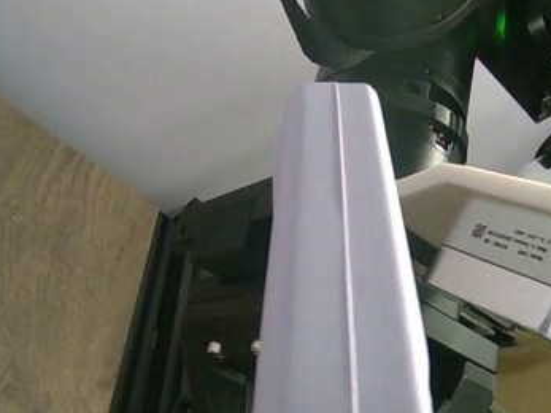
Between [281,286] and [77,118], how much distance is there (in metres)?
0.652

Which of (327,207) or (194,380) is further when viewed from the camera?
(194,380)

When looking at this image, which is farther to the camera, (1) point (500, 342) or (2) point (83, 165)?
(2) point (83, 165)

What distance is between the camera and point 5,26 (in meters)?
0.629

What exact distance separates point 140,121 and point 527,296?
605mm

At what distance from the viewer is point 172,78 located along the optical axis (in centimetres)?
66.1

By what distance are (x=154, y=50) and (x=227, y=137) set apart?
0.119 meters

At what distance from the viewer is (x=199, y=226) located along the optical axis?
0.621 feet

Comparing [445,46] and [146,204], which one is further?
[146,204]

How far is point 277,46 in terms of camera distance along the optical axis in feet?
2.128

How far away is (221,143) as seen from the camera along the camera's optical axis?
0.702 m

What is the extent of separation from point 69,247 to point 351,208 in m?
0.493

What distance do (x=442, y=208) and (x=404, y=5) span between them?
0.065 m

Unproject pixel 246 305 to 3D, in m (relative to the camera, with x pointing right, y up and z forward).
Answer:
(-0.008, -0.028, 0.176)

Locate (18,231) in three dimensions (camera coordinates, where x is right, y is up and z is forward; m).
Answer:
(-0.202, -0.020, 0.504)

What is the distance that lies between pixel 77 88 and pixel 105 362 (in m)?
0.316

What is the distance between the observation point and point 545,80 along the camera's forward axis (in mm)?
212

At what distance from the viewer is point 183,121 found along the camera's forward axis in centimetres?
68.7

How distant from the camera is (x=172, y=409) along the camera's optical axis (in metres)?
0.481

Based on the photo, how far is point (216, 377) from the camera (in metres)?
0.183

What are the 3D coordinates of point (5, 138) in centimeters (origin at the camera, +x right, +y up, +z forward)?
(-24.0, 6.0, 57.3)

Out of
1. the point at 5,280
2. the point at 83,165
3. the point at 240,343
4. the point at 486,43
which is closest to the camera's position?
the point at 240,343

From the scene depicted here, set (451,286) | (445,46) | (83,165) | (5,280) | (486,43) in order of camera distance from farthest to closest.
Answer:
1. (83,165)
2. (5,280)
3. (486,43)
4. (445,46)
5. (451,286)
